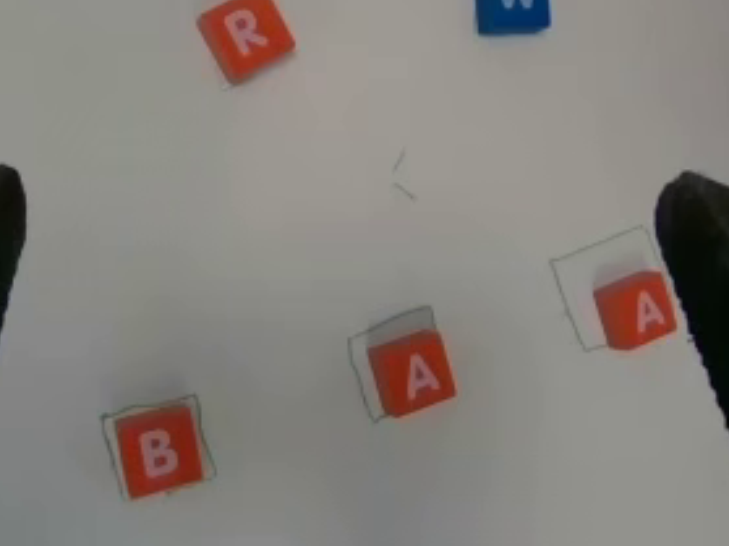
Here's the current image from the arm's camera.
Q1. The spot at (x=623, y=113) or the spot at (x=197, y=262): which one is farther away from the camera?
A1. spot at (x=623, y=113)

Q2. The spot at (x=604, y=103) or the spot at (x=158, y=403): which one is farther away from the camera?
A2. spot at (x=604, y=103)

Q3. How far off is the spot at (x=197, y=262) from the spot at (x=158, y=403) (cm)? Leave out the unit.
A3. 6.0

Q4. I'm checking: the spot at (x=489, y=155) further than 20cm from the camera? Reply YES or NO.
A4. YES

